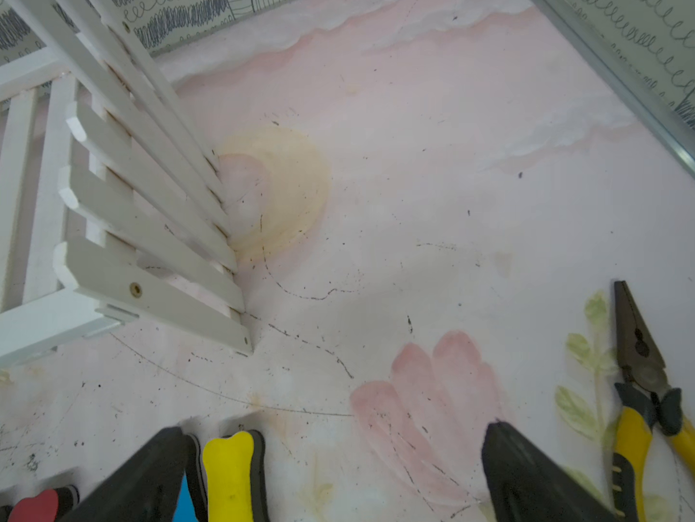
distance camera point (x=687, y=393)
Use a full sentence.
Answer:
Point (x=687, y=393) lies at roughly 216 mm from the camera.
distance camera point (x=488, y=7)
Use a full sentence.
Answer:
Point (x=488, y=7) lies at roughly 374 mm from the camera.
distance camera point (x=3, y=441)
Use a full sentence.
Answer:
Point (x=3, y=441) lies at roughly 262 mm from the camera.
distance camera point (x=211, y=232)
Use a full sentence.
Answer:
Point (x=211, y=232) lies at roughly 259 mm from the camera.
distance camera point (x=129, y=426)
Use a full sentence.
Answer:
Point (x=129, y=426) lies at roughly 254 mm from the camera.
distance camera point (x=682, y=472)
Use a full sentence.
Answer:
Point (x=682, y=472) lies at roughly 201 mm from the camera.
